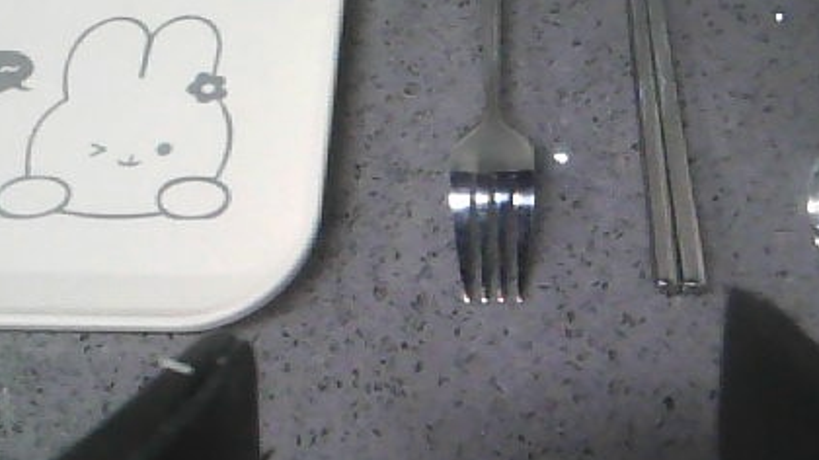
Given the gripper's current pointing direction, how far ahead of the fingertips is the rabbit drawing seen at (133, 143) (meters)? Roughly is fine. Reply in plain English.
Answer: Looking down the gripper's axis, the fingertips are behind the rabbit drawing seen at (133, 143) by 0.17 meters.
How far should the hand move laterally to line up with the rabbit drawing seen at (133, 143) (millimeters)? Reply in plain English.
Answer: In the left-right direction, the rabbit drawing seen at (133, 143) is displaced from the claw by 106 millimeters left.
